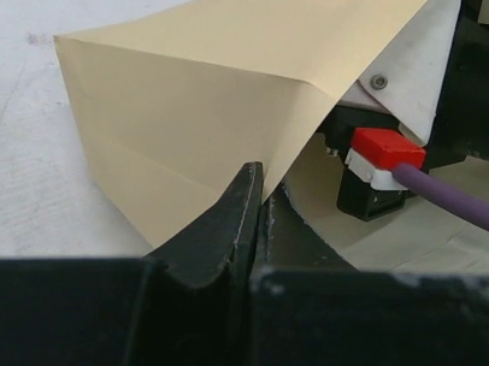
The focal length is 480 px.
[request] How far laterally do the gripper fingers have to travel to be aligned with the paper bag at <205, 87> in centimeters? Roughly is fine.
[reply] left by 2 centimetres
